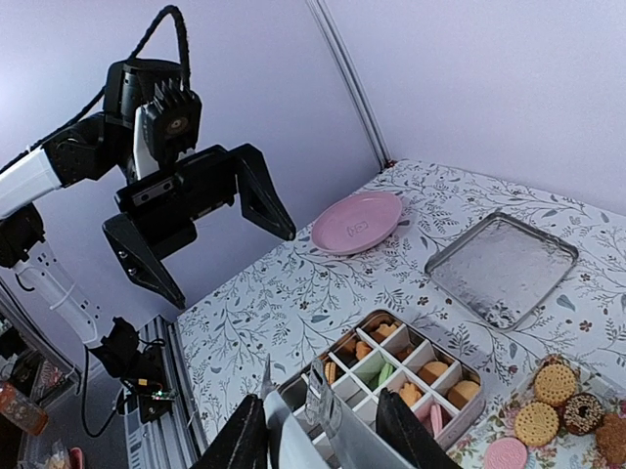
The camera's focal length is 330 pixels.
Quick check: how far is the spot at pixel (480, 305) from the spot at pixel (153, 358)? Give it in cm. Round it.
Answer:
61
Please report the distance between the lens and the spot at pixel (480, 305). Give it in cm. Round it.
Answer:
41
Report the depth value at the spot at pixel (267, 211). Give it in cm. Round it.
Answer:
27
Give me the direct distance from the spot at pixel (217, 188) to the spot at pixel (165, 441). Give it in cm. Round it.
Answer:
43
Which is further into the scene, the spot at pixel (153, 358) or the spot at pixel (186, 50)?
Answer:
spot at pixel (153, 358)
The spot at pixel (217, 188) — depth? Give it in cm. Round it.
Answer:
27
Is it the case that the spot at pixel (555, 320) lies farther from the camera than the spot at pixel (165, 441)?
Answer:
no
